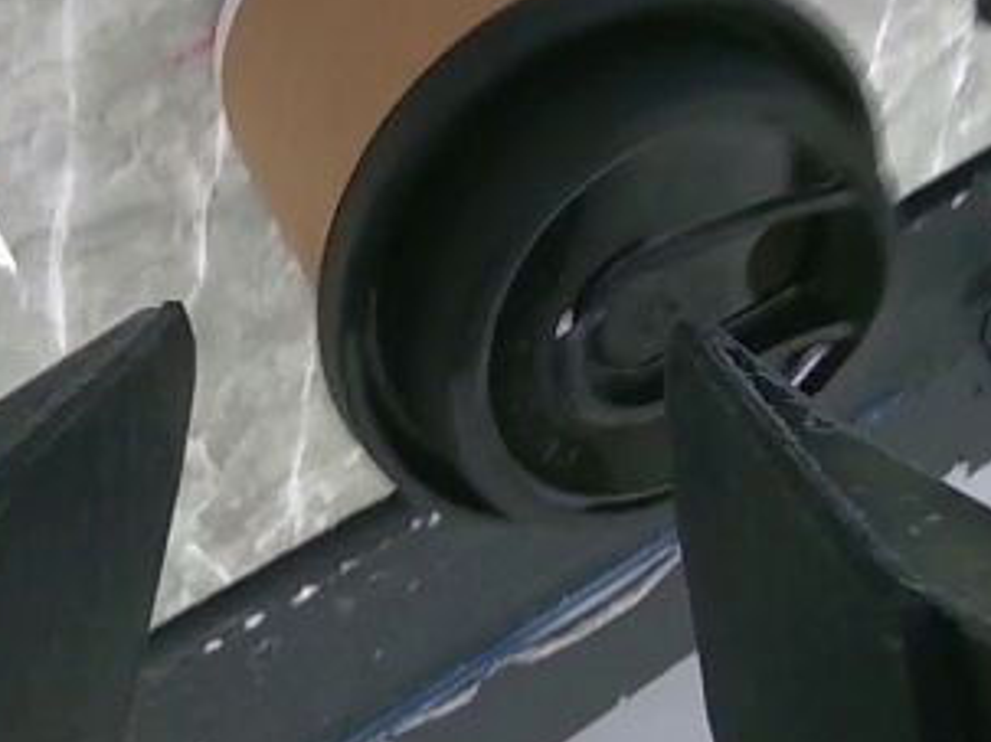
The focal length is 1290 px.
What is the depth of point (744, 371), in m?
0.123
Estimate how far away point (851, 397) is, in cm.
39.2
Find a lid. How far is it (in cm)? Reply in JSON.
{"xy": [652, 165], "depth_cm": 15.9}
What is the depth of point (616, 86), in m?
0.158
